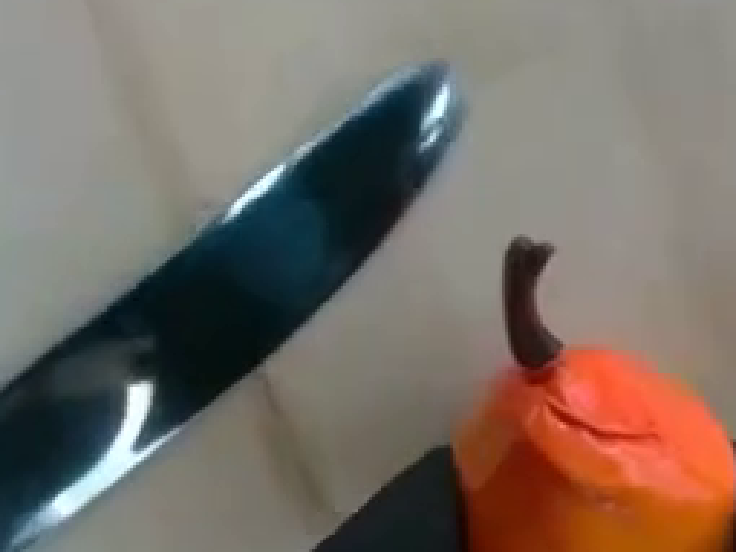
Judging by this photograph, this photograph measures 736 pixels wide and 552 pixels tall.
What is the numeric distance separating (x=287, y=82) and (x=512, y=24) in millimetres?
25

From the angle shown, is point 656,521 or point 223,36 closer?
point 656,521

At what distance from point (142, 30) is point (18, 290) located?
0.032 meters

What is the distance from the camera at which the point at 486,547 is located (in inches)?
3.41

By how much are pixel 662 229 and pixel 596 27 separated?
24 mm

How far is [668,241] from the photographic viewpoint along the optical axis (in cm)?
10.4

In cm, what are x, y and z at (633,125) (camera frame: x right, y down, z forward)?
(3.0, -1.7, 10.3)

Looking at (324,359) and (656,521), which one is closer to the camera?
(656,521)

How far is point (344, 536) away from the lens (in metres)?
0.080

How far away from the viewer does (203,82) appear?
107 mm

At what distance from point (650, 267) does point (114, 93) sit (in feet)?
0.204

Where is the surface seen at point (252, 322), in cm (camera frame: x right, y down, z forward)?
(-1.2, 0.5, 10.7)

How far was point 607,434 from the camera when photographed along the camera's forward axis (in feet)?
0.271

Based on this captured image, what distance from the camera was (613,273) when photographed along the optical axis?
105 mm

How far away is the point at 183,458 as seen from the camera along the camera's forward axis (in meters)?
0.112

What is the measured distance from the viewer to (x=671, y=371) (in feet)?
0.347

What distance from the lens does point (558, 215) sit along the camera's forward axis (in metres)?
0.105

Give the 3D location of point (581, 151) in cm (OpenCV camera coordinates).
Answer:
(2.4, -1.4, 10.4)

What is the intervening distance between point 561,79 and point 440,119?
1.4 cm
